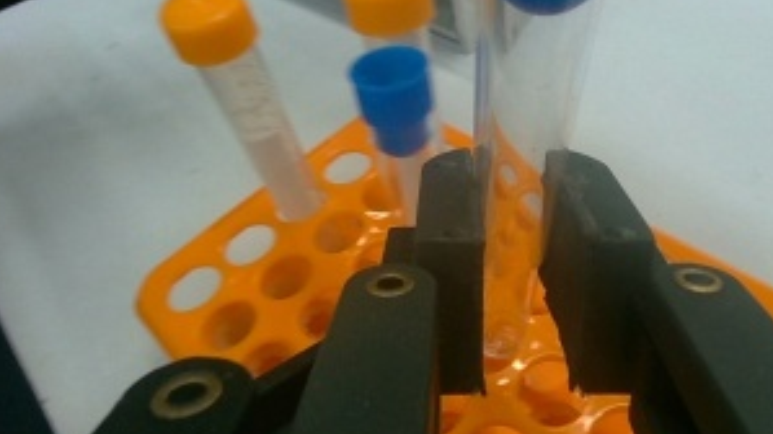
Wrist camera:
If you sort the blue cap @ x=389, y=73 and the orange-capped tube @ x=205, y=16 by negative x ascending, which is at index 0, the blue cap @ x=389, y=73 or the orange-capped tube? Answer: the blue cap
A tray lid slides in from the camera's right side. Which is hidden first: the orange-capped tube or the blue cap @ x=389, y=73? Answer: the blue cap
